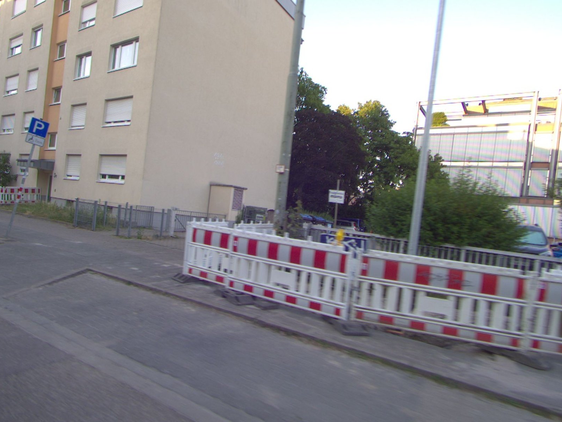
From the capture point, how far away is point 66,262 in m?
7.00

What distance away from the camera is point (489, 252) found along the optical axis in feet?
26.2

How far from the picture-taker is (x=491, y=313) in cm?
576

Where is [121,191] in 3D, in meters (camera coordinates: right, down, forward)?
(-7.83, -0.89, 16.59)

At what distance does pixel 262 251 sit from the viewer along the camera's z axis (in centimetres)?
550

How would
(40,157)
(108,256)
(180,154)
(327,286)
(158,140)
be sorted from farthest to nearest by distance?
(40,157) → (180,154) → (158,140) → (108,256) → (327,286)

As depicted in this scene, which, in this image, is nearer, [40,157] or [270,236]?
[270,236]

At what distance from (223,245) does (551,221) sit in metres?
42.2

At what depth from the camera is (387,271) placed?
4.73 meters

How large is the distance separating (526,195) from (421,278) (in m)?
41.8

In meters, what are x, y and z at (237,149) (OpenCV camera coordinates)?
(-2.69, -3.60, 21.18)

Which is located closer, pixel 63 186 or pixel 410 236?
pixel 410 236

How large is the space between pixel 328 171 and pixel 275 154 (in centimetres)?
656

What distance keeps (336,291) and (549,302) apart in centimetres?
387

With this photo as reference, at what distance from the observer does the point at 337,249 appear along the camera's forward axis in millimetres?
8313

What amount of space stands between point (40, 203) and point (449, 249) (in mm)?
19490

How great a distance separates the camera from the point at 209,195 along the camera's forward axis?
765 inches

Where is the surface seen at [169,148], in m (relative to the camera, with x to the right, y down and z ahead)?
(-5.47, -2.94, 16.86)

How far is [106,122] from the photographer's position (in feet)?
58.5

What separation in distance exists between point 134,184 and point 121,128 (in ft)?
9.81

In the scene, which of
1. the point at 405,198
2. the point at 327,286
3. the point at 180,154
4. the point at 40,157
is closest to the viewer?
the point at 327,286

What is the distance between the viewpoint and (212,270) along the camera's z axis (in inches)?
305
